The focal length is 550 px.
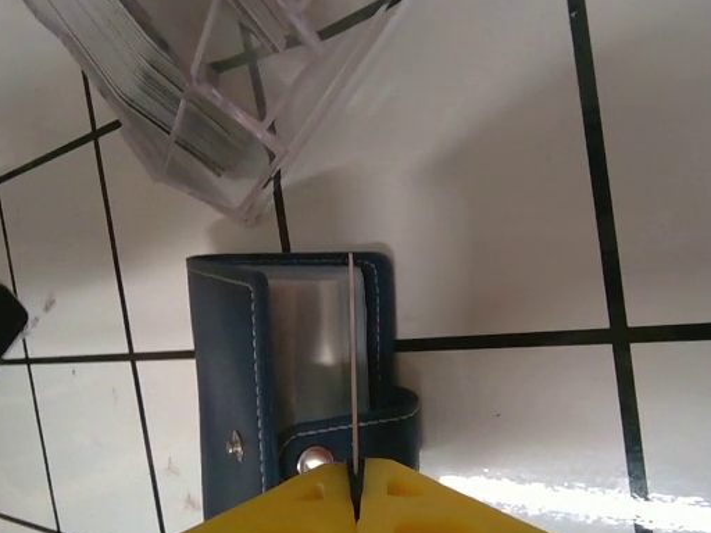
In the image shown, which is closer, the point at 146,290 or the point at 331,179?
the point at 331,179

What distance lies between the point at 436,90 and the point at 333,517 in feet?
0.39

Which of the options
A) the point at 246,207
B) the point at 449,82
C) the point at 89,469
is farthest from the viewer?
the point at 89,469

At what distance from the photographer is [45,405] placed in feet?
0.96

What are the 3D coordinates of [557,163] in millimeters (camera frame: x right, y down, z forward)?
(50, -25, 137)

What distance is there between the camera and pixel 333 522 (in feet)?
0.23

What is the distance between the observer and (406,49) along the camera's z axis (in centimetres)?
15.6

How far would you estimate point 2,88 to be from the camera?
0.28 metres

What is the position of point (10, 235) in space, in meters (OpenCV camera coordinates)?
(-0.188, -0.017, 0.294)

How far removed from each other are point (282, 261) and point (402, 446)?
2.63 inches

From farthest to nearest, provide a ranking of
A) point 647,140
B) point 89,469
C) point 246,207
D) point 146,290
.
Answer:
point 89,469 > point 146,290 > point 246,207 > point 647,140

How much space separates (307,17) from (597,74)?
3.53 inches

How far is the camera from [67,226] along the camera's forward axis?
10.32 inches

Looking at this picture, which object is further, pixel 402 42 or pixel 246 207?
pixel 246 207

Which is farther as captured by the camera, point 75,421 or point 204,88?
point 75,421

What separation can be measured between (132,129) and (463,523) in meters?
0.13

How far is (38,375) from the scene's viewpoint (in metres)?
0.29

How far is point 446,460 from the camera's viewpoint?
16.0cm

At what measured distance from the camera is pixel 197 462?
223 mm

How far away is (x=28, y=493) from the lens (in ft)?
1.03

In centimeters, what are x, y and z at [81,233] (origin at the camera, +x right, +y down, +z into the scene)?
(-12.9, -1.5, 25.6)

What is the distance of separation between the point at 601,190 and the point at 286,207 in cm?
9.8

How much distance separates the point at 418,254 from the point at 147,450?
16.5cm
